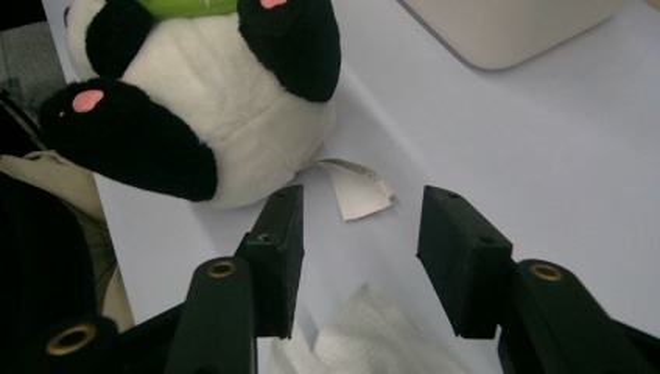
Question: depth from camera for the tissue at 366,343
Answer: It's 7.5 inches away.

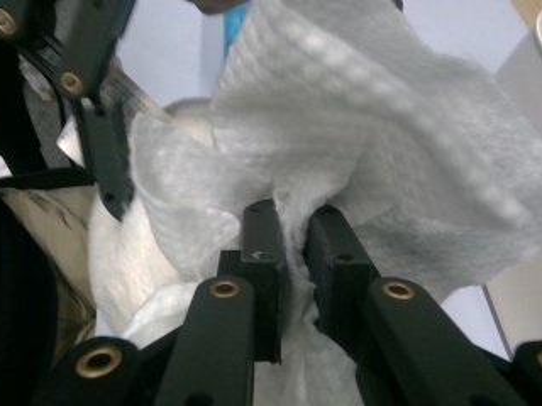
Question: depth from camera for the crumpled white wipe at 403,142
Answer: It's 3.6 inches away.

